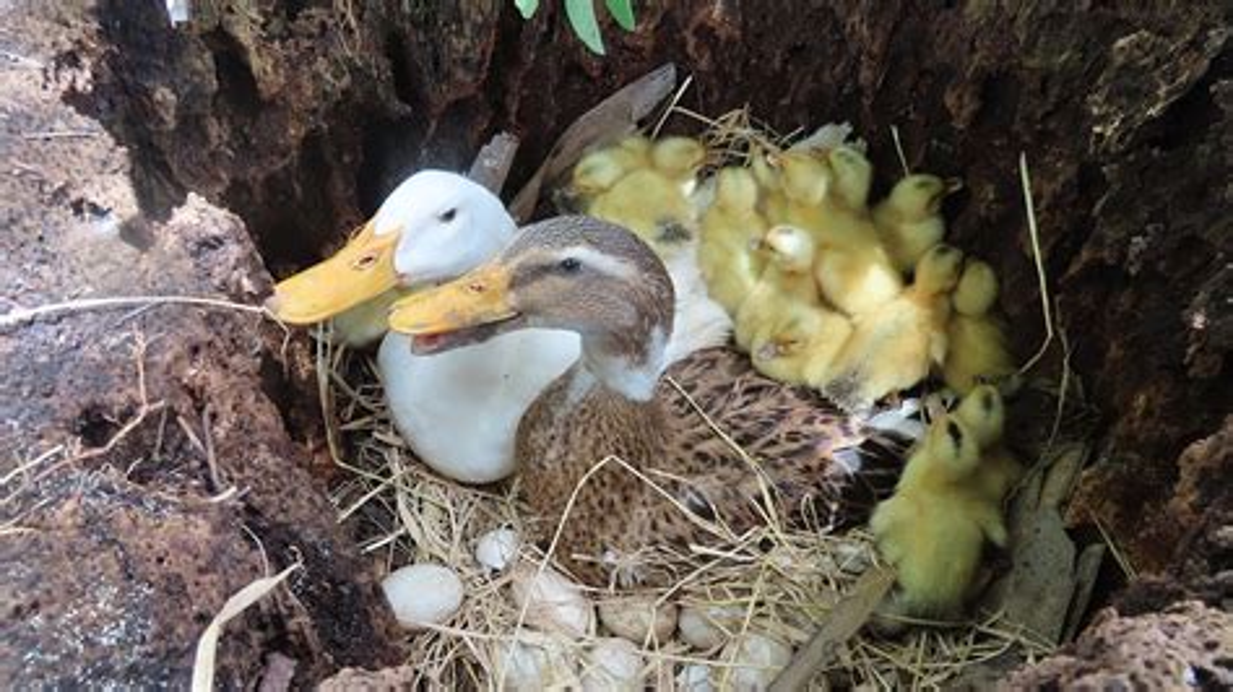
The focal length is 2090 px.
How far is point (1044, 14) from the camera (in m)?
1.315
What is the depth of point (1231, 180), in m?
1.224
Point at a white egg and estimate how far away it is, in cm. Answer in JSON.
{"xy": [552, 602], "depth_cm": 135.2}
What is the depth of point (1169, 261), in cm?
126.3
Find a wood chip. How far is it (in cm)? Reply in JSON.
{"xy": [596, 131], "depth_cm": 153.9}
